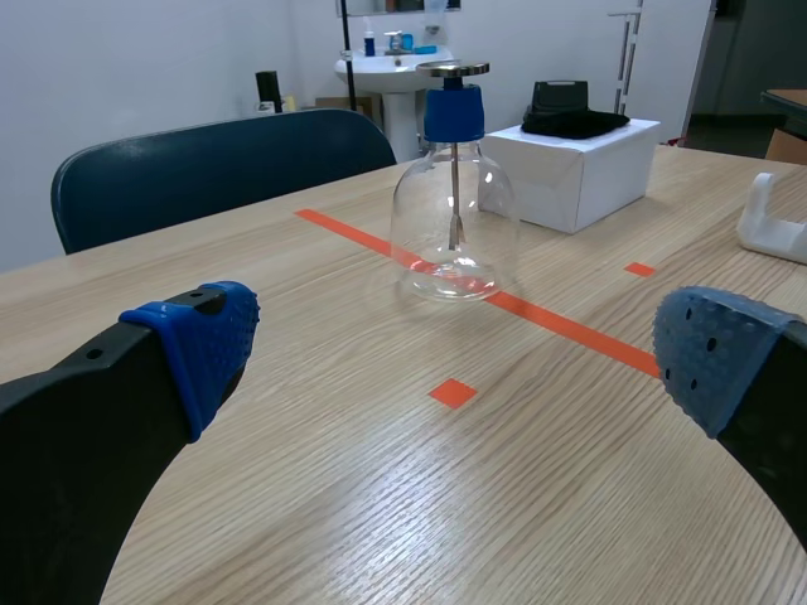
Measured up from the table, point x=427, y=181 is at 8.6 cm.
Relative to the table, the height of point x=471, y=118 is 12.2 cm.
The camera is 18.0 cm above the table.
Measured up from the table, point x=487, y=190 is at 8.0 cm.
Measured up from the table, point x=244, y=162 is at 2.7 cm.
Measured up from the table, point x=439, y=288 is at 1.5 cm.
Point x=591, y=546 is 0.0 cm above the table.
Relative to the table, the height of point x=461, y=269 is 3.1 cm.
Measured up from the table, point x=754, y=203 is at 3.9 cm.
